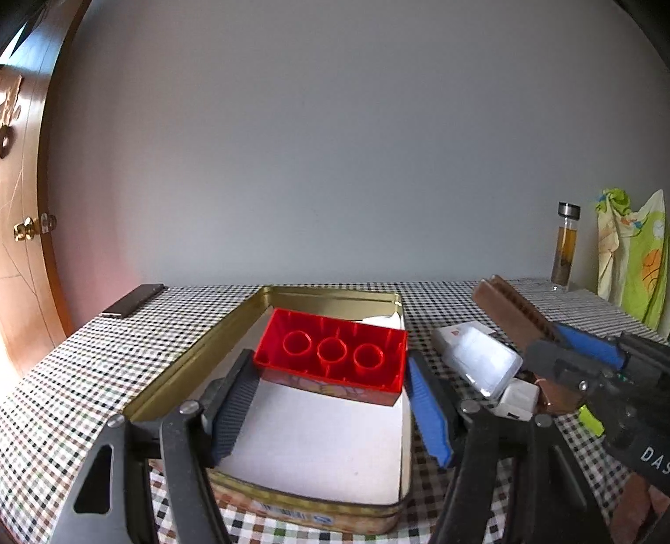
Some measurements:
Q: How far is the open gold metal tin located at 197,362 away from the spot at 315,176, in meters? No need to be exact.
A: 0.39 m.
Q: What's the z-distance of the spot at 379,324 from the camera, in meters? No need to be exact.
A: 0.34 m.
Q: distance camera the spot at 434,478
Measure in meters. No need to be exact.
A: 0.14 m.
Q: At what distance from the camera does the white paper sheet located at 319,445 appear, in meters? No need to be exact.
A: 0.17 m.
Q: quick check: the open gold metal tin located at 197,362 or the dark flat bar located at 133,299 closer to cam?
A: The open gold metal tin.
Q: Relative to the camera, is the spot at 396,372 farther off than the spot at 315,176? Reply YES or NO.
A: NO.
